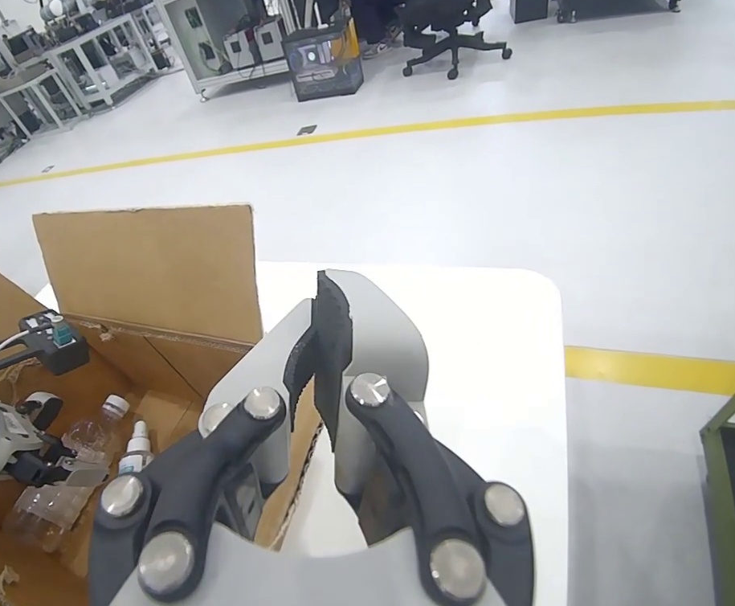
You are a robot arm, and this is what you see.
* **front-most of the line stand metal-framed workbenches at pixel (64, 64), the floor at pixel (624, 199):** the floor
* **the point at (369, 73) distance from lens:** 288 centimeters
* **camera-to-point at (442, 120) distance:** 217 centimeters
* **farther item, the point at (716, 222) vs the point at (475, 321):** the point at (716, 222)
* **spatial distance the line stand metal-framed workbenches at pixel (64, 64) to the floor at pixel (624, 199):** 538 centimeters
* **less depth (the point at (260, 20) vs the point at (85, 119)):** the point at (260, 20)
